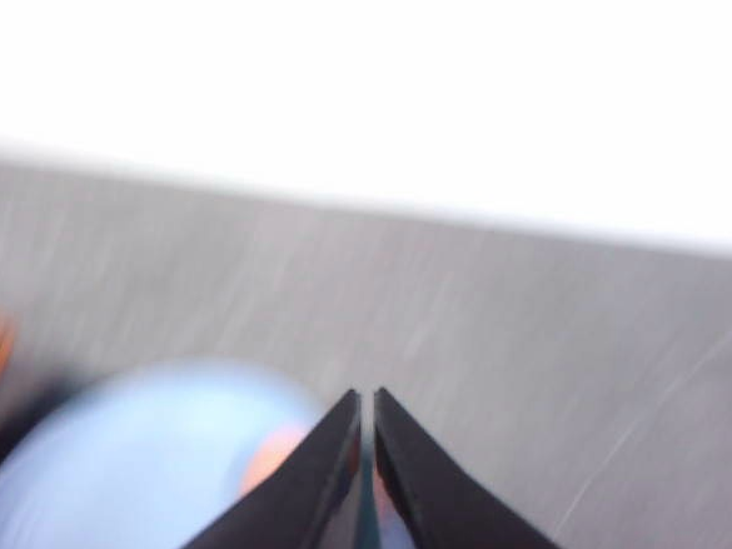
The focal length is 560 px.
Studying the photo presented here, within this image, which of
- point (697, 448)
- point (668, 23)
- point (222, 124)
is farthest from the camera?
point (222, 124)

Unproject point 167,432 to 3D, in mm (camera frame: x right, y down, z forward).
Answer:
(-134, 106, 383)

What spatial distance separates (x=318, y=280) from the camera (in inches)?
22.92

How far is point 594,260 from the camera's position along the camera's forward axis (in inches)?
25.81

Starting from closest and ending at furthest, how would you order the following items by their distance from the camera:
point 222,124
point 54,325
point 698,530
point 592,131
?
point 698,530
point 54,325
point 592,131
point 222,124

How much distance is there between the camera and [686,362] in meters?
0.505

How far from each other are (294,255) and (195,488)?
311 mm

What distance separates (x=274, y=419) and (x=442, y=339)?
188mm

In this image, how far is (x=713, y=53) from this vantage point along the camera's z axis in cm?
57.9

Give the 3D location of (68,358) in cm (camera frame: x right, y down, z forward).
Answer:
(-24.0, 6.8, 45.9)

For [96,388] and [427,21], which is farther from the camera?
[427,21]

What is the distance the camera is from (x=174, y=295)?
544mm

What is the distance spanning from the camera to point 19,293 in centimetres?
53.2

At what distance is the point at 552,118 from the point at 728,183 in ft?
0.692

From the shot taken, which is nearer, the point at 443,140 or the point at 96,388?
the point at 96,388

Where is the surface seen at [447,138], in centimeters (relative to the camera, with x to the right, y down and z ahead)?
(9.6, -16.1, 66.8)

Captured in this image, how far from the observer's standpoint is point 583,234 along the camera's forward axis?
0.695 m

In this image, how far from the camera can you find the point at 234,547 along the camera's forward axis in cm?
6.7

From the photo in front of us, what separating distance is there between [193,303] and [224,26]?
0.332 meters

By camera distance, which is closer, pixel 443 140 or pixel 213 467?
pixel 213 467

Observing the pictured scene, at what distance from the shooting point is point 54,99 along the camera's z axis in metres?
0.732

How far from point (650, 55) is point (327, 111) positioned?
35.4cm

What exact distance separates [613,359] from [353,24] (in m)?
0.439
